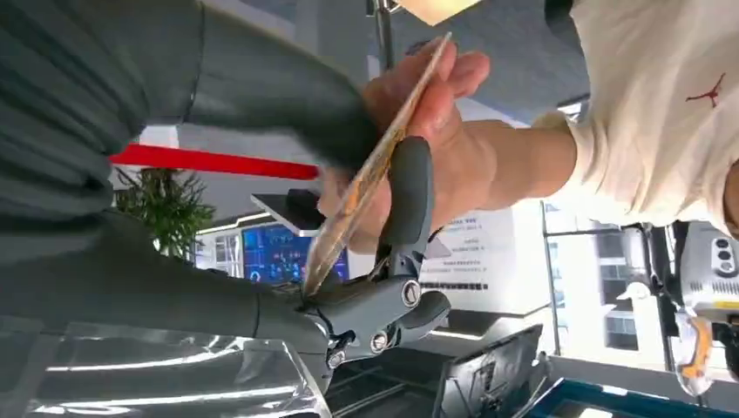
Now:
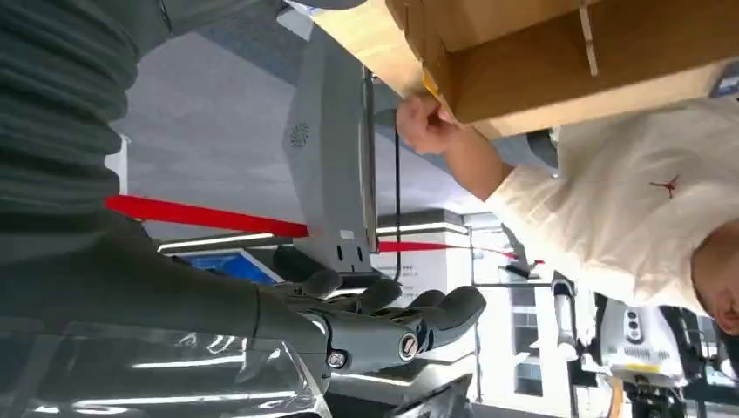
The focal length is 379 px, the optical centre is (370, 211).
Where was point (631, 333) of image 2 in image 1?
[721, 265]
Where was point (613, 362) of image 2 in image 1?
[697, 301]
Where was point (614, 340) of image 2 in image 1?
[699, 274]
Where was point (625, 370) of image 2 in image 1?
[714, 309]
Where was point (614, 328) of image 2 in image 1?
[699, 261]
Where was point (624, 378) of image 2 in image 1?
[713, 319]
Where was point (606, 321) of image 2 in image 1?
[687, 254]
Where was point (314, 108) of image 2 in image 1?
[313, 40]
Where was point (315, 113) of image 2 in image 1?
[314, 46]
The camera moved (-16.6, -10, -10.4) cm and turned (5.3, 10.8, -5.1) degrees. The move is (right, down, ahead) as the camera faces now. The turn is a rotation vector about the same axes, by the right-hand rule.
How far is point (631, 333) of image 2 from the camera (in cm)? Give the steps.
Same point in image 1: (721, 265)
Lens distortion: small
Without the rotation = (721, 265) rotated by (-5.3, -10.8, 5.1) degrees = (605, 316)
Shift in x = 605 − 631 = -26 px
Pixels from centre = 605 − 370 = 235 px
Depth = (focal length × move right − pixels from centre × move ahead) ÷ shift = (379 × (-16.6) − 235 × (-10.4)) ÷ (-26) = (-6291.4 − (-2444)) ÷ (-26) = -3847.4 ÷ (-26) = 148.0 cm
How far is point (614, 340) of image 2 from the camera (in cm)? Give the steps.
Same point in image 1: (699, 274)
Lens distortion: small
Without the rotation = (699, 274) rotated by (-5.3, -10.8, 5.1) degrees = (588, 323)
Shift in x = 588 − 614 = -26 px
Pixels from centre = 588 − 370 = 218 px
Depth = (focal length × move right − pixels from centre × move ahead) ÷ shift = (379 × (-16.6) − 218 × (-10.4)) ÷ (-26) = (-6291.4 − (-2267.2)) ÷ (-26) = -4024.2 ÷ (-26) = 154.8 cm
